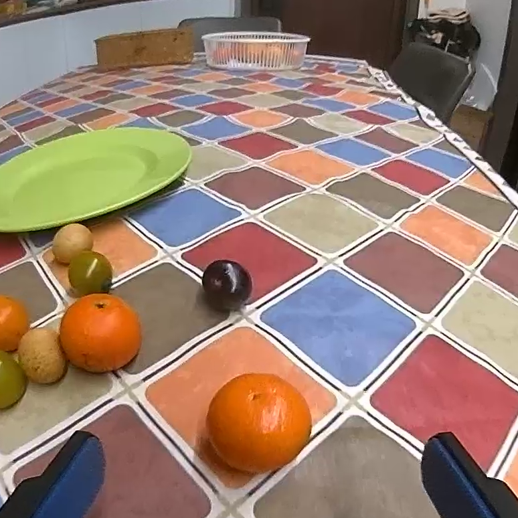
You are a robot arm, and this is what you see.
**Question:** Viewing this photo upside down, on which side of the larger orange at (258,419) does the tan fruit at (43,362) appear: right or left?
**Answer:** right

**Question:** Which direction, left or right, would you tug the tan fruit at (43,362) to get it nearer the middle of the image?
**Answer:** right

